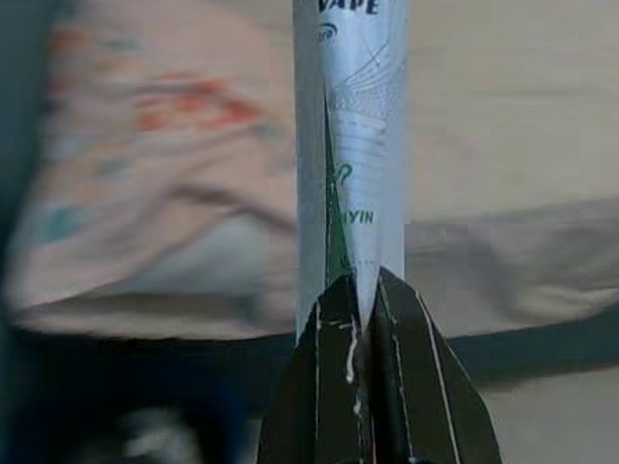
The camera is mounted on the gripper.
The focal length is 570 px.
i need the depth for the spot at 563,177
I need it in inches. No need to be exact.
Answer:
31 in
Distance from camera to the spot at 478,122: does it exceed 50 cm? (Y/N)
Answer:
Y
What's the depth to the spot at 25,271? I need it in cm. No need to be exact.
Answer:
53 cm
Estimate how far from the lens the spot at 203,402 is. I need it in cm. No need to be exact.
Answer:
81 cm
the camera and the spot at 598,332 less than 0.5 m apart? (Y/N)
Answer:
N
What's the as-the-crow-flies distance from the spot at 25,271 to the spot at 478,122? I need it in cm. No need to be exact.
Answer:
67 cm
